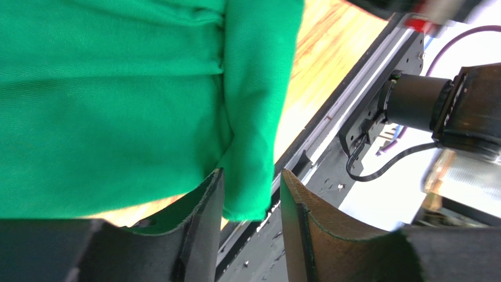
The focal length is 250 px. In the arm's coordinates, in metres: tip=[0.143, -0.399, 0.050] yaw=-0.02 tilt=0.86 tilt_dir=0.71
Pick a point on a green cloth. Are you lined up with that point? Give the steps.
Green cloth: at (145, 80)
Where the gripper would land if lowered vertically: (232, 164)
Offset right in the picture ≈ -0.041 m
Offset up in the picture ≈ 0.054 m
Picture right, in the arm's axes = (cos(yaw), sin(yaw)) = (cos(-0.02), sin(-0.02)) = (1.000, -0.020)
Picture up, in the arm's axes = (-sin(yaw), cos(yaw)) = (0.020, 1.000)
Move = offset right * picture right + offset up * picture up = -0.041 * (1.000, -0.020) + 0.054 * (0.020, 1.000) = (-0.040, 0.055) m
Target = tip + move = (0.143, -0.399) + (-0.040, 0.055) = (0.103, -0.344) m
Distance to move = sqrt((-0.040)^2 + 0.055^2) = 0.068 m
Lined up (within 0.02 m)? 0.068 >= 0.02, so no
